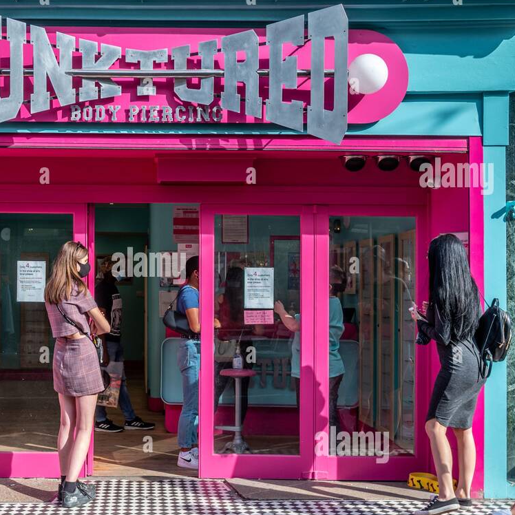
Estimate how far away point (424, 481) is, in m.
5.859
